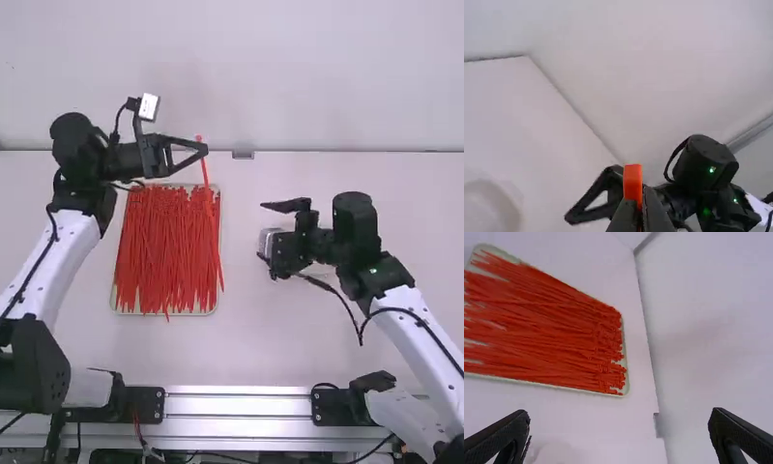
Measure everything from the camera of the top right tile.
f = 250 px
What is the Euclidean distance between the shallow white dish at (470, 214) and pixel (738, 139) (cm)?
84.1

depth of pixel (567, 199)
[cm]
67.9

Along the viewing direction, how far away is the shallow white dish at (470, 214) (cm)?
46.2

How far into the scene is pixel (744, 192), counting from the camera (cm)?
37.8

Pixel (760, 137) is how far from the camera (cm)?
87.1

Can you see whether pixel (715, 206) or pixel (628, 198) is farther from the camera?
pixel (715, 206)

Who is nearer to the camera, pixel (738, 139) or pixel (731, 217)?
pixel (731, 217)

